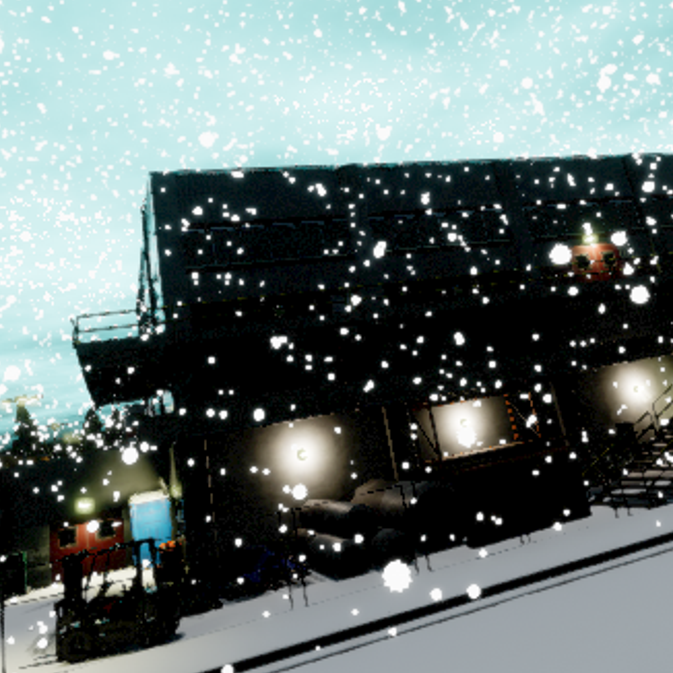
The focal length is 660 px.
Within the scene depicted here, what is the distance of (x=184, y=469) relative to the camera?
24400mm

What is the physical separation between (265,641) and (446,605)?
374cm

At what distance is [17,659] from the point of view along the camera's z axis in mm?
17728

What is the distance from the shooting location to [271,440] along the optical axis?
2567 centimetres

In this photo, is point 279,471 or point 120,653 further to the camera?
point 279,471

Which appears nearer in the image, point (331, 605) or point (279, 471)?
point (331, 605)

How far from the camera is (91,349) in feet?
69.7

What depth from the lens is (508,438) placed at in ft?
93.8

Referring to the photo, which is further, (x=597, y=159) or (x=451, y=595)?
(x=597, y=159)

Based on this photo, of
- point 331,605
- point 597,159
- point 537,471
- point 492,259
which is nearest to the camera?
point 331,605

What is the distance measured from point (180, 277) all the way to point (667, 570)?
18401 mm

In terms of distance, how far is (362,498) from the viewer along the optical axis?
978 inches

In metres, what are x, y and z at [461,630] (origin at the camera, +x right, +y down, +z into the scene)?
(2.36, 5.36, 13.34)

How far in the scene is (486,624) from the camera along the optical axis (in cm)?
1340

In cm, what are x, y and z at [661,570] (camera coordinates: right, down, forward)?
(679, 474, 1456)

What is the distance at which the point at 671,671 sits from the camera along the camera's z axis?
9.72 m

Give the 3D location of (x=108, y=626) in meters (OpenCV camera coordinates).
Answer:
(-5.13, 6.36, 16.23)

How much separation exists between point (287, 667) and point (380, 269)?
17823 millimetres

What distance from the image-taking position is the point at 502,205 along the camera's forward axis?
1212 inches

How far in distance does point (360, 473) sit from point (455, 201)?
507 inches

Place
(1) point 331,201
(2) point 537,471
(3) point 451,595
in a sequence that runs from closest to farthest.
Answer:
(3) point 451,595 < (2) point 537,471 < (1) point 331,201

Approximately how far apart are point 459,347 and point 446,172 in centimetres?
831

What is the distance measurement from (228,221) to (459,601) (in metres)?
17.2
